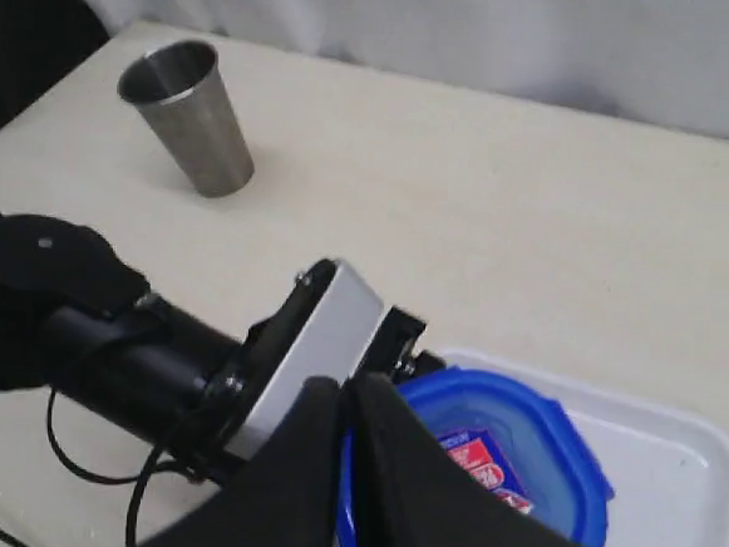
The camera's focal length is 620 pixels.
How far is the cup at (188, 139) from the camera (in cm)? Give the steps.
Real size ≈ 13.5 cm
Edge pixels: (159, 50), (208, 196)
Apparent size = √((208 − 159)² + (196 − 50)²) = 154 px
Depth = focal length × real size ÷ apparent size = 620 × 13.5 ÷ 154 = 54.4 cm
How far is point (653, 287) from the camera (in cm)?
42.9
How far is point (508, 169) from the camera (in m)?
0.529
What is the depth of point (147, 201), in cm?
61.8
